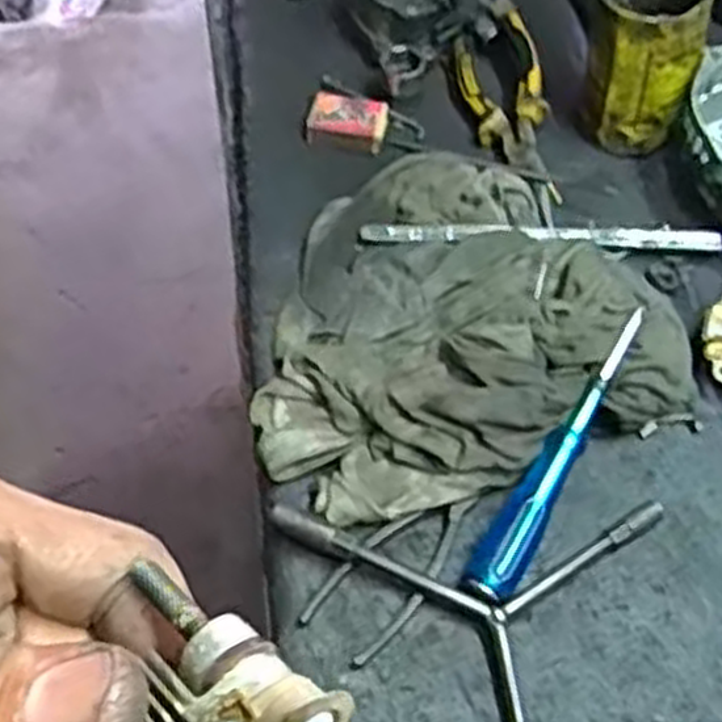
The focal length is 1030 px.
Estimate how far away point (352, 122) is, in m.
0.73
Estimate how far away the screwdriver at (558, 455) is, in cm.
57.7
